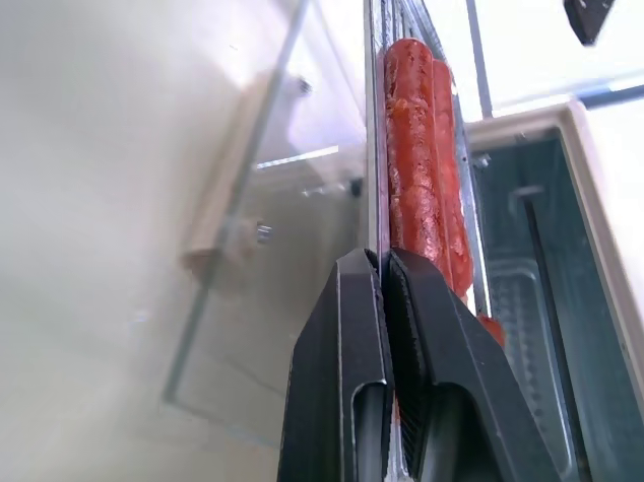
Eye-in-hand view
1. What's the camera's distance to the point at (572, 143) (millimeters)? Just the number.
244
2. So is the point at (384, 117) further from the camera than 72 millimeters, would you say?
yes
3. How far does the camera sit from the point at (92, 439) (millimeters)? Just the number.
126
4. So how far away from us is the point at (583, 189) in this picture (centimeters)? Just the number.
22.8
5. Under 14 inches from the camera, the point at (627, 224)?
yes
